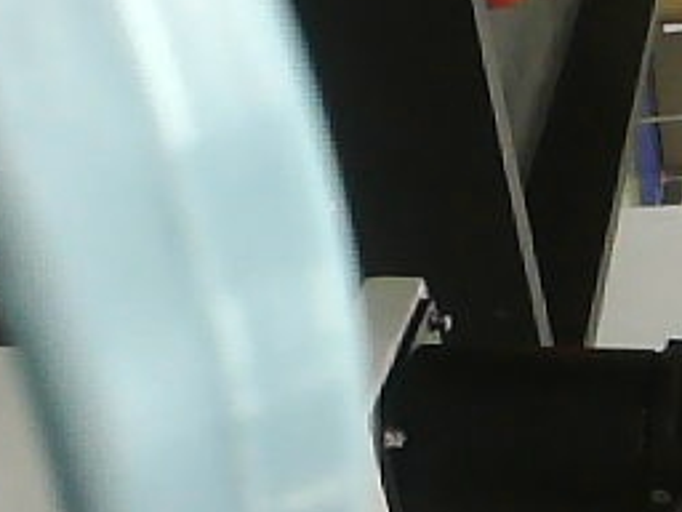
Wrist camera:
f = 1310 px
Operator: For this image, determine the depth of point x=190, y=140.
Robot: roughly 61 millimetres
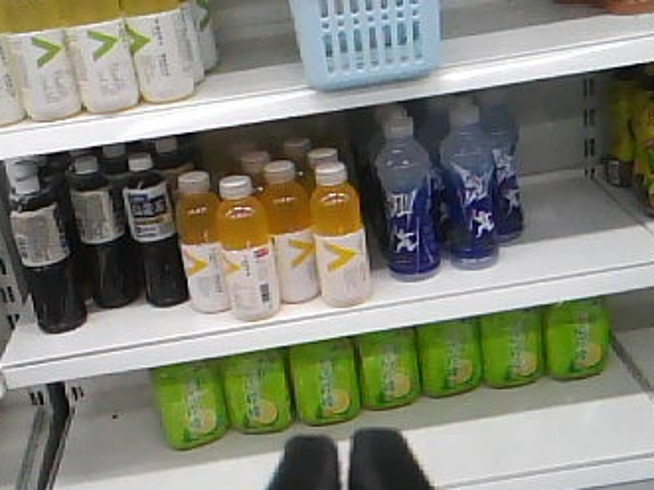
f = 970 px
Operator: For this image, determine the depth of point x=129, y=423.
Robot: roughly 1554 millimetres
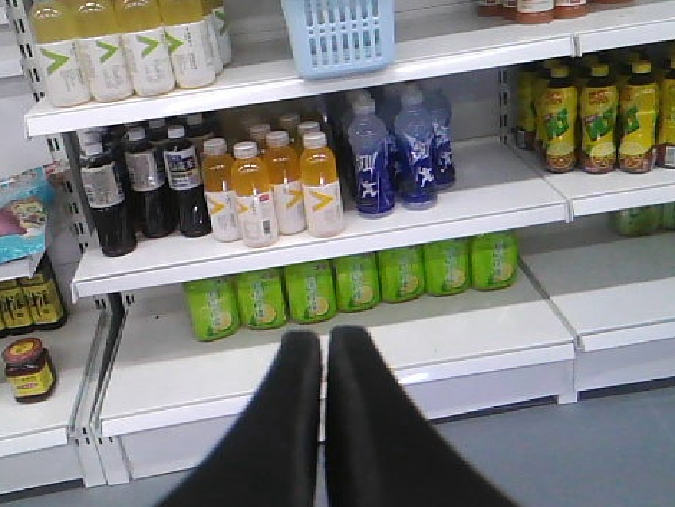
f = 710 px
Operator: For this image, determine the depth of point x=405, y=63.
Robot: roughly 1122 millimetres
